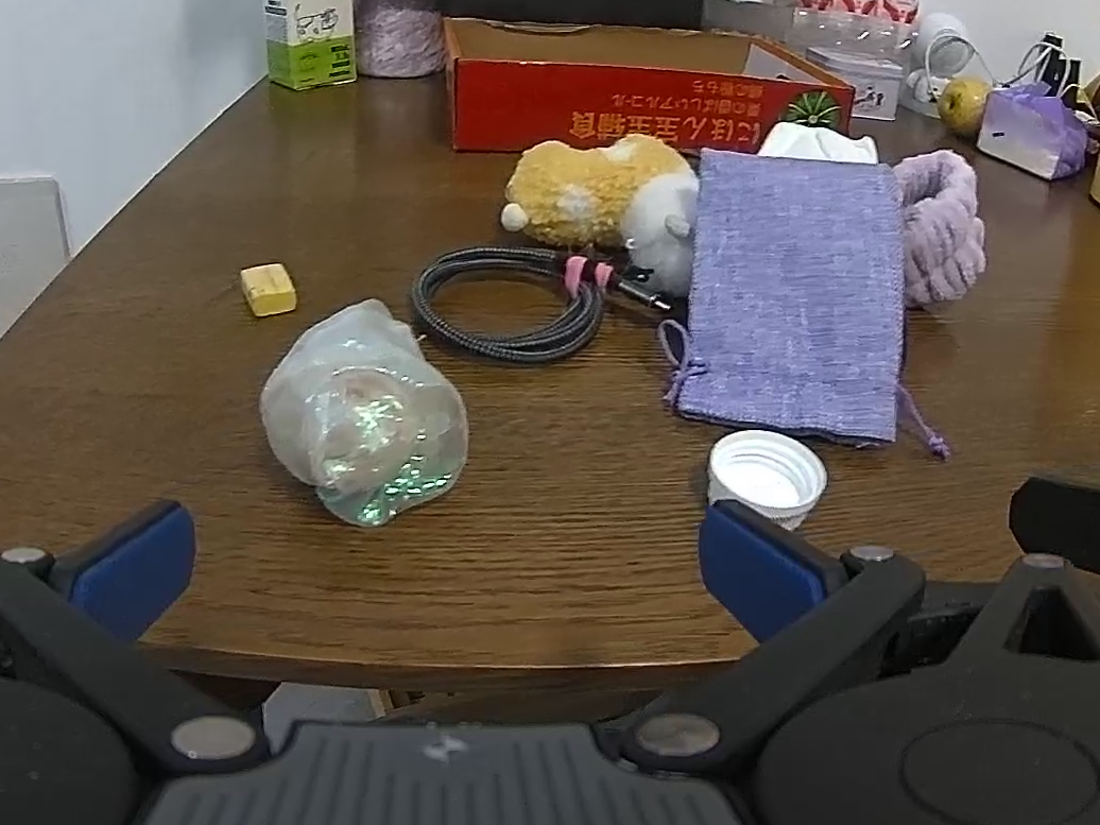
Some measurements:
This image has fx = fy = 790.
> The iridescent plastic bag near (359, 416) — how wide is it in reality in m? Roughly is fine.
0.05 m.
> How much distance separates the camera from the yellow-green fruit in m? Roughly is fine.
0.73 m.
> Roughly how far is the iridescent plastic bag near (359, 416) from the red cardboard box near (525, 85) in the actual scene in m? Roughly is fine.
0.40 m.
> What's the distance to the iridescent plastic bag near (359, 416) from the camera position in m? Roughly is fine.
0.23 m.
